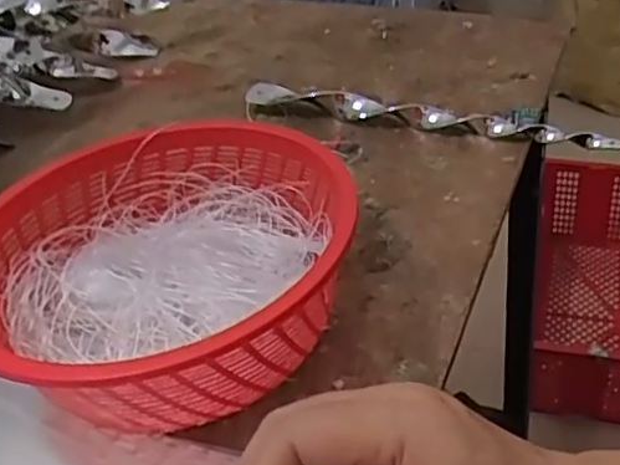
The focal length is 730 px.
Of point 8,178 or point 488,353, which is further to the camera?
point 488,353

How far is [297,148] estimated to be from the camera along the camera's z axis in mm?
405

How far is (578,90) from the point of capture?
1.81 metres

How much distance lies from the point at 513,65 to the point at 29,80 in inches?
15.22

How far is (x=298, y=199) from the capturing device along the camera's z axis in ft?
1.34

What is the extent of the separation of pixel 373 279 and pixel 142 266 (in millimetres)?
123

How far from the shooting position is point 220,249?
1.380ft

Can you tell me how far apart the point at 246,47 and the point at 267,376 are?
42.5cm

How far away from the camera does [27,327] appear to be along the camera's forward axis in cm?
37.7

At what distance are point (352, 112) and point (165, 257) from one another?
21.4 cm

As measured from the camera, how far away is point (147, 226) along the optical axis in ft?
1.44

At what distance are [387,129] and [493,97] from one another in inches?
3.65

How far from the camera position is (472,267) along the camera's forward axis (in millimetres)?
413

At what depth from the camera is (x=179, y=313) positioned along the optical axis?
1.224 ft

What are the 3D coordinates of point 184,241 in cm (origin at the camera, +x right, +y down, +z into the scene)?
(-6.8, 0.5, 42.6)

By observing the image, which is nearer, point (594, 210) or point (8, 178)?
point (8, 178)

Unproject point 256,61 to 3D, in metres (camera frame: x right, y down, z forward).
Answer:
(-0.046, -0.153, 0.666)

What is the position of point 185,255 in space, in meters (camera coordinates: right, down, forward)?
(-0.065, 0.012, 0.412)

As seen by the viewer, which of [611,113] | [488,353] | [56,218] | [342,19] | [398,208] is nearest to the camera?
[56,218]

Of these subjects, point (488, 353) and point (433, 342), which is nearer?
point (433, 342)

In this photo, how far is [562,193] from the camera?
4.242ft

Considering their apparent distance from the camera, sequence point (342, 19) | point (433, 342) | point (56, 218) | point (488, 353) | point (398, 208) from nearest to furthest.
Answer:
point (433, 342), point (56, 218), point (398, 208), point (342, 19), point (488, 353)

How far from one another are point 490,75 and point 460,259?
232mm
